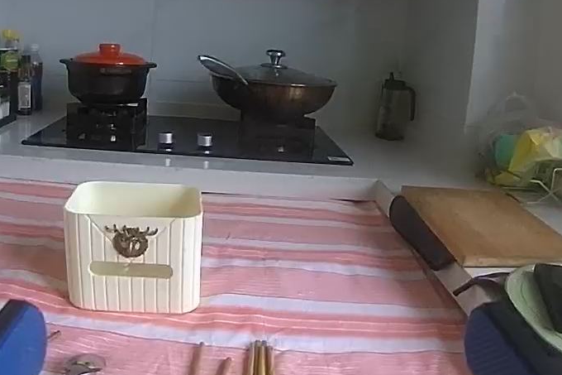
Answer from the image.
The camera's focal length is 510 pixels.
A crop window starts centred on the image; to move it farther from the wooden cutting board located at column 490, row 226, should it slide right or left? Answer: Left
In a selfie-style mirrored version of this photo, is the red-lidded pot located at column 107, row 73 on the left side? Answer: No
